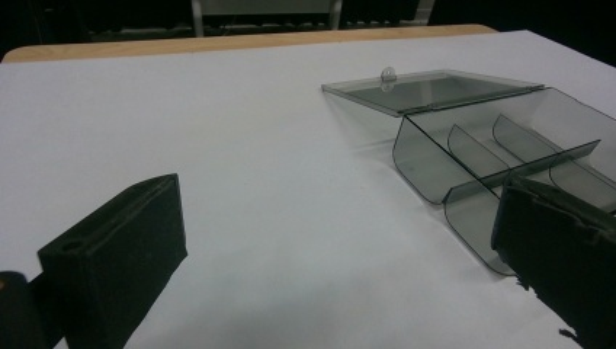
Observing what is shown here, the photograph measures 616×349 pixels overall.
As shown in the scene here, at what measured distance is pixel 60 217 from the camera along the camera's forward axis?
0.19m

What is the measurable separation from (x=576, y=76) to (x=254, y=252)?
51.2 cm

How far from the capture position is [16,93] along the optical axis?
0.28m

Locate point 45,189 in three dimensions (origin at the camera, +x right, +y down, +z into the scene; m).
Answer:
(-0.170, 0.010, 0.203)

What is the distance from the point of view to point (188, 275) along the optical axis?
0.17 m

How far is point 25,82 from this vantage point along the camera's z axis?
0.29 m

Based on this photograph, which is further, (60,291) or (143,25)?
(143,25)

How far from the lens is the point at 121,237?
0.06 meters

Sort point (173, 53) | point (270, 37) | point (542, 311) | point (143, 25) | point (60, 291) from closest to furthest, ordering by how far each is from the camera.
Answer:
point (60, 291)
point (542, 311)
point (173, 53)
point (270, 37)
point (143, 25)

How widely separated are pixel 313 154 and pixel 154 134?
0.424ft

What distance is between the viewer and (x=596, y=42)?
789 millimetres

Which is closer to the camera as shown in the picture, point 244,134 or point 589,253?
point 589,253

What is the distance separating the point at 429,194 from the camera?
228 mm

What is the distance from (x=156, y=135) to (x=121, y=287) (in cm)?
21.5

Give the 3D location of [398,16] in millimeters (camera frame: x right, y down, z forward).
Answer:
(728, -1271, 2521)

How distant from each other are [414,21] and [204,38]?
262.9 centimetres

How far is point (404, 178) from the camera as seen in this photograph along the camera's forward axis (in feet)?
0.81
